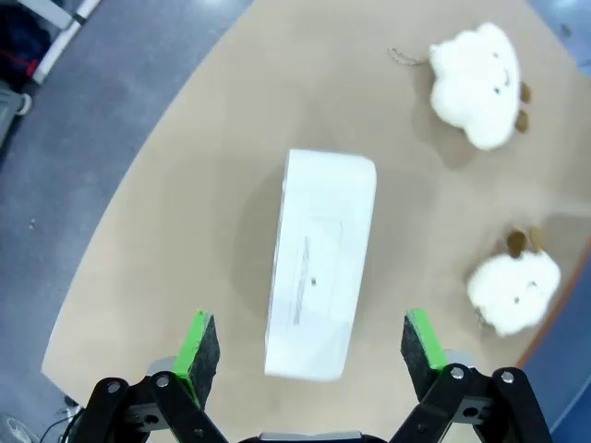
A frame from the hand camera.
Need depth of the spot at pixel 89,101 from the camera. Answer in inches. The camera is 39.4 in from the spot at pixel 89,101.
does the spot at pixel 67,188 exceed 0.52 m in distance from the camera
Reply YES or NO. YES.
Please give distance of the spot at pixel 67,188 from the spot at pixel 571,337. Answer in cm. I get 140.3 cm.
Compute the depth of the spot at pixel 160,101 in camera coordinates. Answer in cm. Close to 102.5 cm.
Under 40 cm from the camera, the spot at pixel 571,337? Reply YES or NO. YES.
